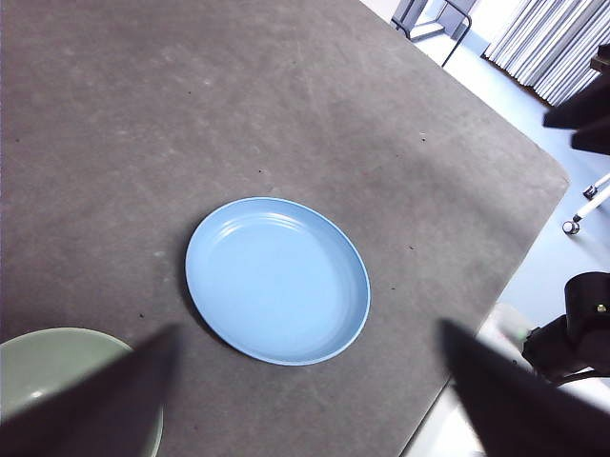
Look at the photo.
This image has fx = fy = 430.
Could you figure out which of the green bowl and the blue plate is farther away?
Answer:
blue plate
I'm about to grab the blue plate. How wide is it in inches? Just the number.
Answer:
7.8
How far are the green bowl located at (43, 362) and the blue plate located at (278, 280) from each other in inches? Just the number.
Answer:
8.8
